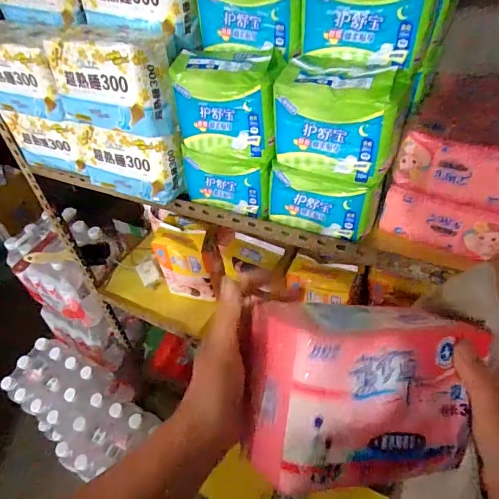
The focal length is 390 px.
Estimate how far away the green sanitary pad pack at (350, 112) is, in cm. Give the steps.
Opposite edges: (273, 109), (407, 109)
Physical span ≈ 14.9 cm
Span in pixels = 407 - 273 = 134 px
Depth = focal length × physical span / span in pixels = 390 × 14.9 / 134 = 43.4 cm
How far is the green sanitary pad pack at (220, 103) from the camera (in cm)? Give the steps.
Opposite edges: (169, 69), (283, 69)
Physical span ≈ 14.3 cm
Span in pixels = 283 - 169 = 114 px
Depth = focal length × physical span / span in pixels = 390 × 14.3 / 114 = 48.9 cm
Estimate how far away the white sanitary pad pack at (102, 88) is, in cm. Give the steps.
Opposite edges: (54, 81), (169, 81)
Physical span ≈ 15.0 cm
Span in pixels = 169 - 54 = 115 px
Depth = focal length × physical span / span in pixels = 390 × 15.0 / 115 = 50.9 cm
